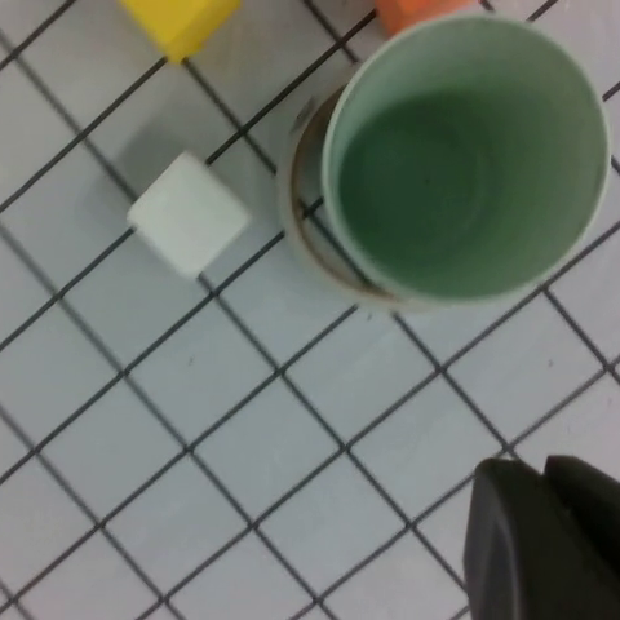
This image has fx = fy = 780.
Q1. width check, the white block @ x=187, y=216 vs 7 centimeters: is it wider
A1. No

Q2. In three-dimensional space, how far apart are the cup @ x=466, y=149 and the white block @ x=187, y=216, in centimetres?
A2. Approximately 11.1 centimeters

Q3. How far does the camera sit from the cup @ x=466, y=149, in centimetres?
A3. Approximately 30.4 centimeters

